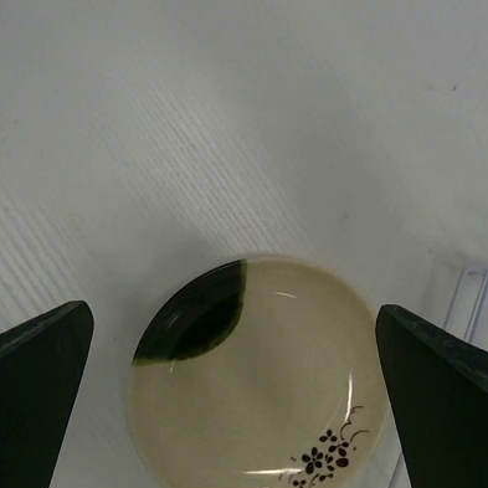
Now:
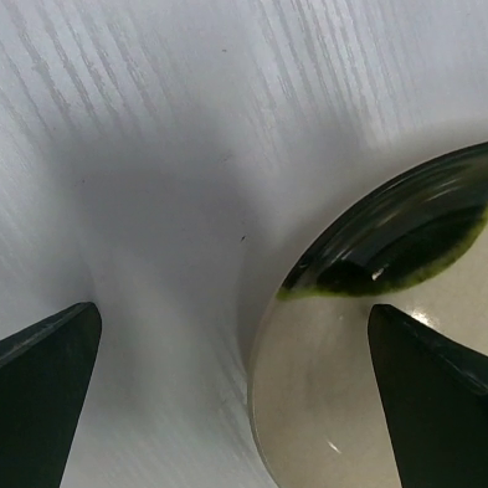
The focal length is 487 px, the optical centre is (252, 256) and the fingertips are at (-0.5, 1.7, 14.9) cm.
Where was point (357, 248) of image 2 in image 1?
[170, 332]
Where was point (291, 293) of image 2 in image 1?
[140, 362]
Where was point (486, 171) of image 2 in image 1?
[228, 278]
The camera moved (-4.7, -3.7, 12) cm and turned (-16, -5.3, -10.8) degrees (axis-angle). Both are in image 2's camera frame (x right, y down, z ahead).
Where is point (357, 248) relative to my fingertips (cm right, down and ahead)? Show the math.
Match in image 1: (170, 332)
Lens distortion: small
Corrected for the turn = (170, 332) rotated by (16, 5.3, 10.8) degrees = (216, 183)
Disparity in x = 216 - 357 = -141 px
Pixels from centre = 216 - 252 = -36 px
Depth = (focal length * move right - pixels from centre * move ahead) / disparity = (487 * (-4.7) - (-36) * 12) / (-141) = (-2288.9 - (-432)) / (-141) = -1856.9 / (-141) = 13.2 cm
Right of the camera = (x - centre x) * depth / focal length = (357 - 252) * 13.2 / 487 = 2.8 cm
Down from the camera = (y - centre y) * depth / focal length = (248 - 256) * 13.2 / 487 = -0.2 cm
Offset = (right, down, depth) - fingertips = (2.8, -0.2, 13.2) - (-0.5, 1.7, 14.9) = (3.3, -1.9, -1.7) cm
Is that point where the fingertips would close? no
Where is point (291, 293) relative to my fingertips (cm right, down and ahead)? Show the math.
Match in image 1: (140, 362)
Lens distortion: small
Corrected for the turn = (140, 362) rotated by (16, 5.3, 10.8) degrees = (183, 207)
Disparity in x = 183 - 291 = -108 px
Pixels from centre = 183 - 252 = -69 px
Depth = (focal length * move right - pixels from centre * move ahead) / disparity = (487 * (-4.7) - (-69) * 12) / (-108) = (-2288.9 - (-828)) / (-108) = -1460.9 / (-108) = 13.5 cm
Right of the camera = (x - centre x) * depth / focal length = (291 - 252) * 13.5 / 487 = 1.1 cm
Down from the camera = (y - centre y) * depth / focal length = (293 - 256) * 13.5 / 487 = 1.0 cm
Offset = (right, down, depth) - fingertips = (1.1, 1.0, 13.5) - (-0.5, 1.7, 14.9) = (1.6, -0.7, -1.4) cm
Is that point where the fingertips would close? maybe
